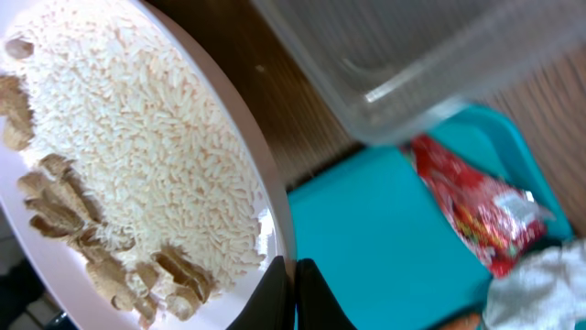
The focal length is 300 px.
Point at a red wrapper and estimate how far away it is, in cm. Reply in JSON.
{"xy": [495, 218], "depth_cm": 23.9}
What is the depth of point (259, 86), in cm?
24.8
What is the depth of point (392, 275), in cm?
28.0
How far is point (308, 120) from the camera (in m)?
0.251
